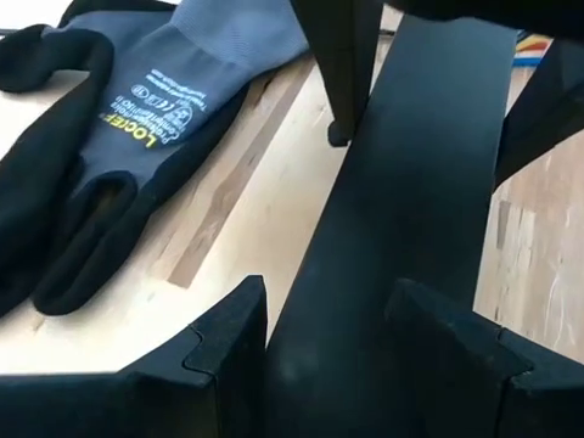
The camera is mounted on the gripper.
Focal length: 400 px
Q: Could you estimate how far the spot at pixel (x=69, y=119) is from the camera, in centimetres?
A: Maybe 17.8 centimetres.
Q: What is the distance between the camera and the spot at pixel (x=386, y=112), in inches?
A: It's about 5.5 inches away.
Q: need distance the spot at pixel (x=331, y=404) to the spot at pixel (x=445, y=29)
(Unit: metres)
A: The distance is about 0.144 metres.
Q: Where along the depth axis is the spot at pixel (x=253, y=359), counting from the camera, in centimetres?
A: Depth: 7.8 centimetres.
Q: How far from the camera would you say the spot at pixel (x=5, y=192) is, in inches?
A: It's about 6.0 inches away.
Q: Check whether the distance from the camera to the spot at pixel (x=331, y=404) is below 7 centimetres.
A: no
